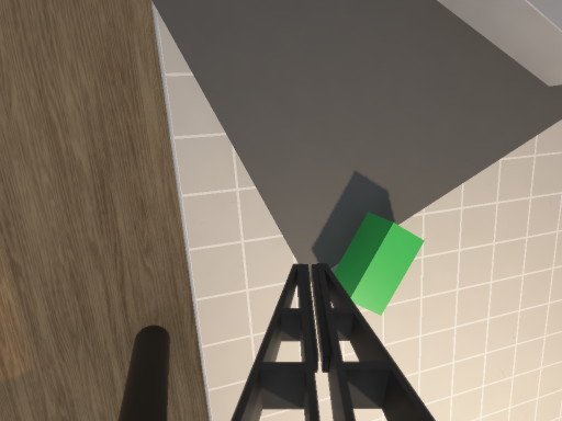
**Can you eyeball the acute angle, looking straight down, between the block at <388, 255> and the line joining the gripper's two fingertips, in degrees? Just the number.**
59

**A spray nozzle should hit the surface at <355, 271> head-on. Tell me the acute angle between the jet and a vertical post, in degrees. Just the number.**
90

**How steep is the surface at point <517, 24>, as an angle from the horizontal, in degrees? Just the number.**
90

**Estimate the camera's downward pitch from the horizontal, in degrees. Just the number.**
70

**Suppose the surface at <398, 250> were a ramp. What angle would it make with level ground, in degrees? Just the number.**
0

